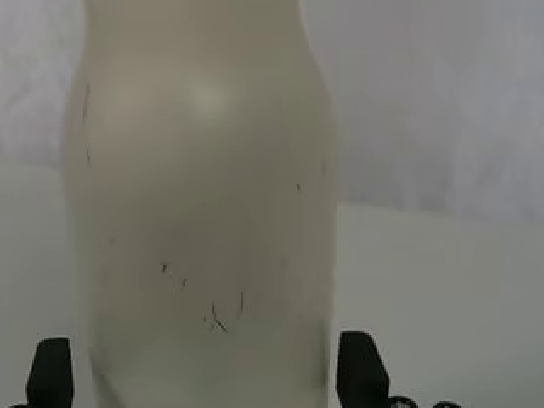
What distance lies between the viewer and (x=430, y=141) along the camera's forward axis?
20.14 inches

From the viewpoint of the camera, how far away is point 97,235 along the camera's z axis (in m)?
0.15

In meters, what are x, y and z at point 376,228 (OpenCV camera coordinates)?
(0.066, 0.015, 0.447)

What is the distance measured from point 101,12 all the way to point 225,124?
0.04 metres

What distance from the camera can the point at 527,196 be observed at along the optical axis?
20.37 inches

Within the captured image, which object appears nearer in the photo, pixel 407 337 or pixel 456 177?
pixel 407 337

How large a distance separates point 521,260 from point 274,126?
308mm

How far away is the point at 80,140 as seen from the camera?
0.466 feet

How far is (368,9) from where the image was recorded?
473mm

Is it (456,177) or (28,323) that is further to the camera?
(456,177)

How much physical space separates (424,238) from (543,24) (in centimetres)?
16.6

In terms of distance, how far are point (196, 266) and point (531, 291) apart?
0.937ft

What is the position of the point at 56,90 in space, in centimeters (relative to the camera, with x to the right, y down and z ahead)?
(-18.7, -9.8, 56.0)

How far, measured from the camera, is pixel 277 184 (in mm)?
145

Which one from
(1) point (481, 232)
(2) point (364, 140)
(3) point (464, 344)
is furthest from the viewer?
(2) point (364, 140)

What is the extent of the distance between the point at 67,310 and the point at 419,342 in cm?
18.3

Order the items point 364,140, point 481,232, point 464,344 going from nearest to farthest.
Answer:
1. point 464,344
2. point 481,232
3. point 364,140

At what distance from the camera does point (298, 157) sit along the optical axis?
156 millimetres

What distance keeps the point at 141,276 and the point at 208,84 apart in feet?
0.15

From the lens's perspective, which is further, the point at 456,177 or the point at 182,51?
the point at 456,177

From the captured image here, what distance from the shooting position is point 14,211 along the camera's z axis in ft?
1.50

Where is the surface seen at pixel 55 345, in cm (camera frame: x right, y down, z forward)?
(-5.5, 3.6, 16.7)

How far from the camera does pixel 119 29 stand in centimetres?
13.3
